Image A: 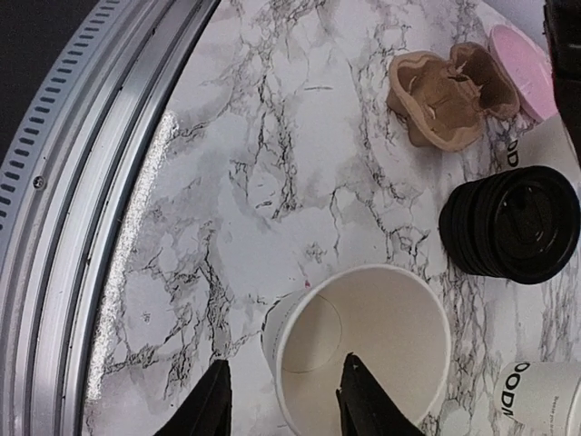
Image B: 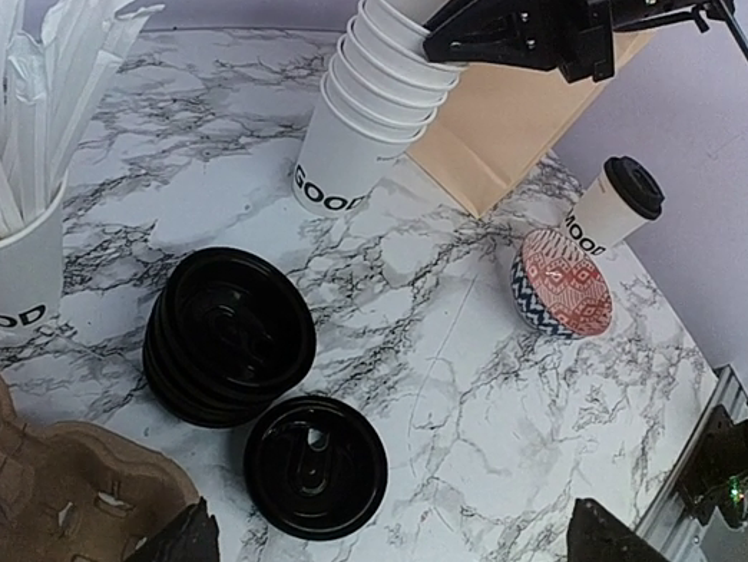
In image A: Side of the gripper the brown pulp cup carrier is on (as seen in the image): right
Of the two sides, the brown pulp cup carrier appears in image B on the left.
